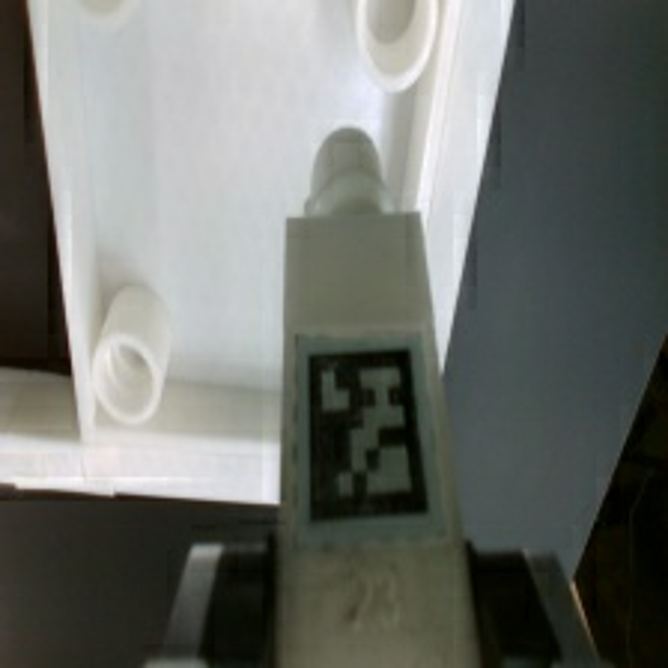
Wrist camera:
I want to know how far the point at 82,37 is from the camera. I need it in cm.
20.6 cm

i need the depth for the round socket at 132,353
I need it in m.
0.255 m

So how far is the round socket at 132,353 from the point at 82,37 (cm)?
9.3 cm

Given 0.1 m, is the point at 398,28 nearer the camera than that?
nope

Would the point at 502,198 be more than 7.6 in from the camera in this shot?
yep

